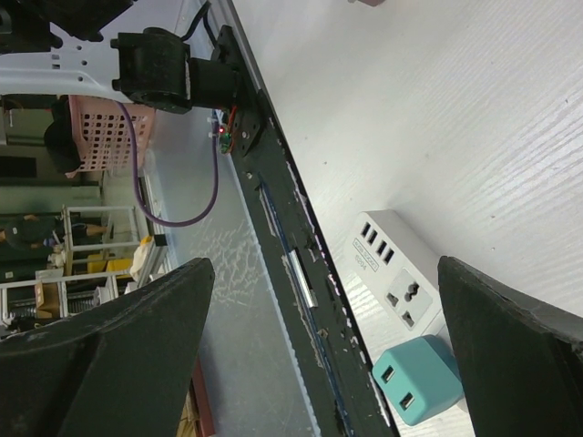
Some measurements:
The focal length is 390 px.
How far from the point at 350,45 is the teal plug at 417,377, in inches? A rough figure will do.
11 inches.
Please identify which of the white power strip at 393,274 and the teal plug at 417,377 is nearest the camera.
The teal plug.
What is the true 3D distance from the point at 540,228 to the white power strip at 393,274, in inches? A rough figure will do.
4 inches.
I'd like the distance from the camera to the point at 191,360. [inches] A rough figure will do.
5 inches.
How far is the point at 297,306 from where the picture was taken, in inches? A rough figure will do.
18 inches.
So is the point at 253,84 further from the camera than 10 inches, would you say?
Yes.
